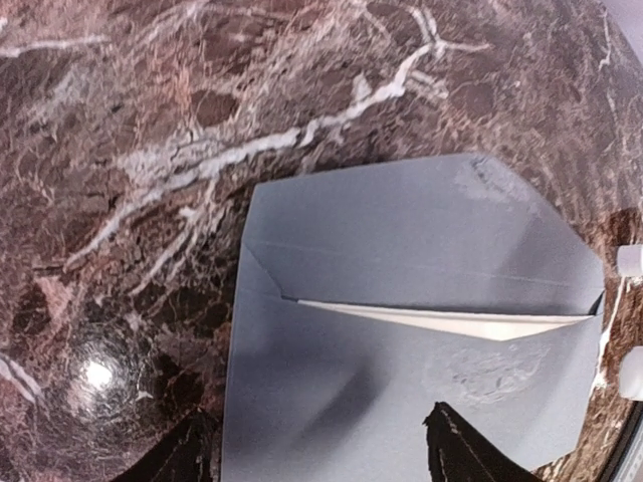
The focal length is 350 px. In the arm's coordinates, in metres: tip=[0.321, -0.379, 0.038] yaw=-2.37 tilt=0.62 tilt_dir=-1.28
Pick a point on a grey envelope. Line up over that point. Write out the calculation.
Grey envelope: at (332, 394)
Spot straight below the gripper: (304, 405)
Gap right in the picture ~ 0.010 m
Gap up in the picture ~ 0.003 m
Picture right, in the arm's axes = (cos(yaw), sin(yaw)) = (cos(-2.37), sin(-2.37)) = (-0.717, -0.697)
Picture up, in the arm's axes = (-sin(yaw), cos(yaw)) = (0.697, -0.717)
Move = gap right * picture right + gap up * picture up = 0.010 * (-0.717, -0.697) + 0.003 * (0.697, -0.717) = (-0.005, -0.009) m
New position = tip + move = (0.321, -0.379) + (-0.005, -0.009) = (0.316, -0.388) m
Distance to move = sqrt((-0.005)**2 + (-0.009)**2) = 0.010 m
Lined up before moving (within 0.02 m)? 0.010 < 0.02, so yes
